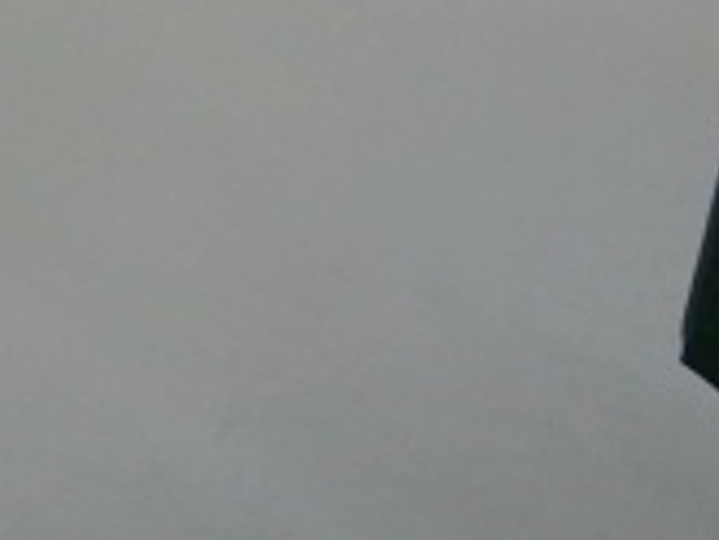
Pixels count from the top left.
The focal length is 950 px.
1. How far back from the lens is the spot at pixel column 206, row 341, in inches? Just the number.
7.3
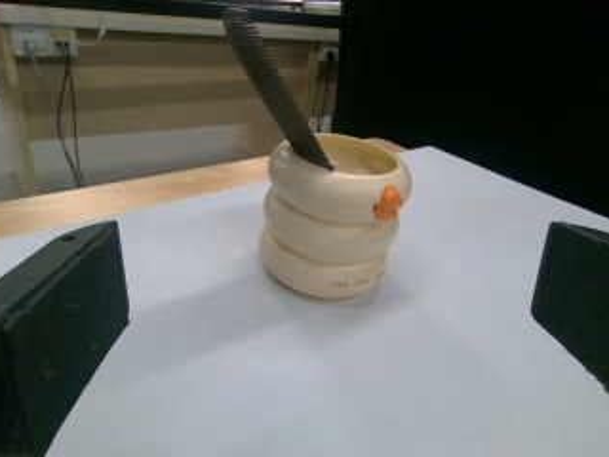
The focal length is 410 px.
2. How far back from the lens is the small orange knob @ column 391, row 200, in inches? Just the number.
10.5
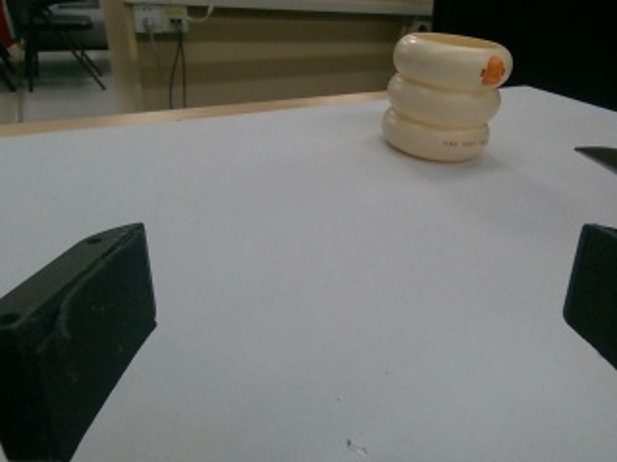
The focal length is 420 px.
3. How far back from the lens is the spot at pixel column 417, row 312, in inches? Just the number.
8.5
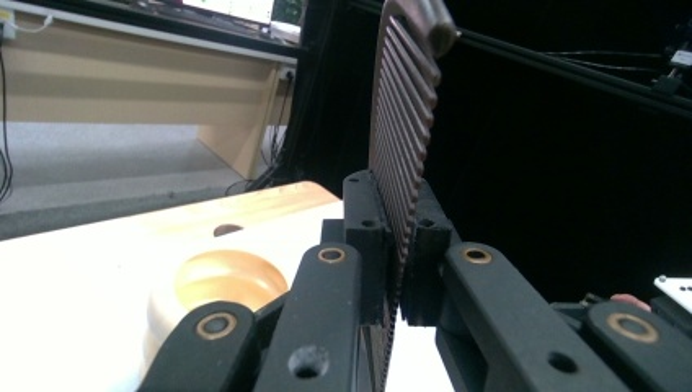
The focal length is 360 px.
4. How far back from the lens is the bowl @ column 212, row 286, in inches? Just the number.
10.7
